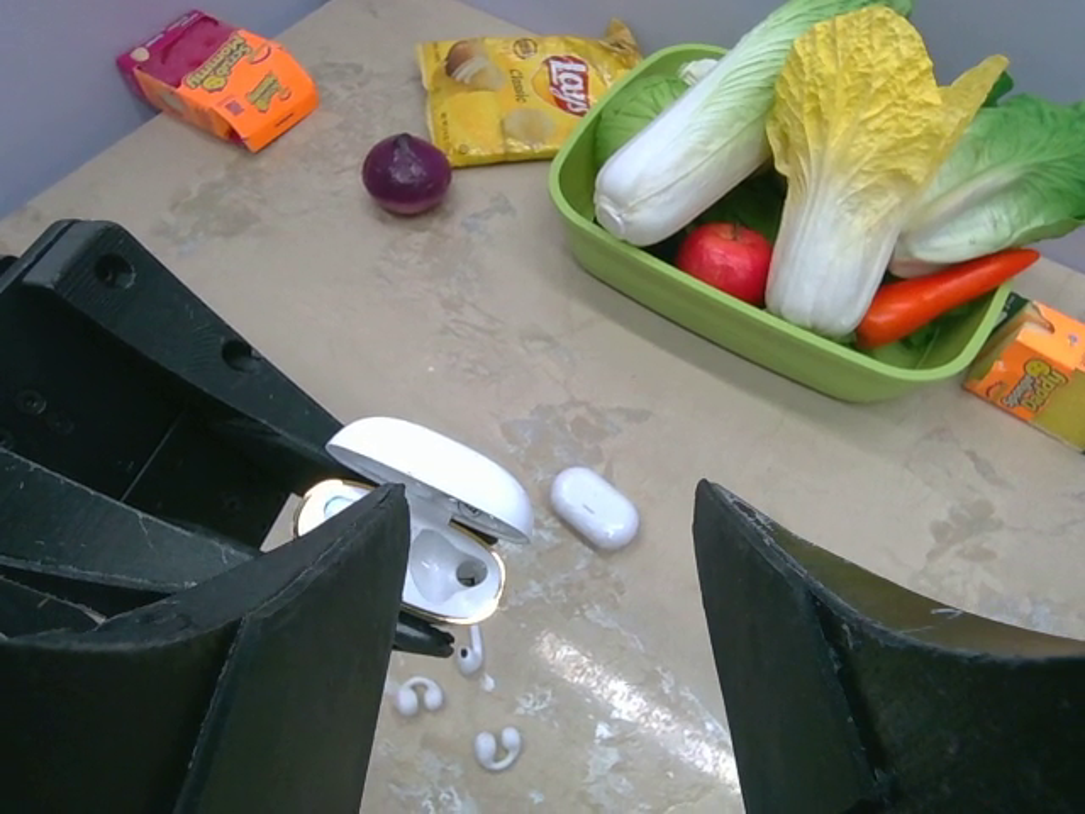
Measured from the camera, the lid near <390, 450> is 0.15 metres away.
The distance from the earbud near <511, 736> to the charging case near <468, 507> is 0.30 metres.
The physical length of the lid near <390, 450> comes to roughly 0.05 metres.
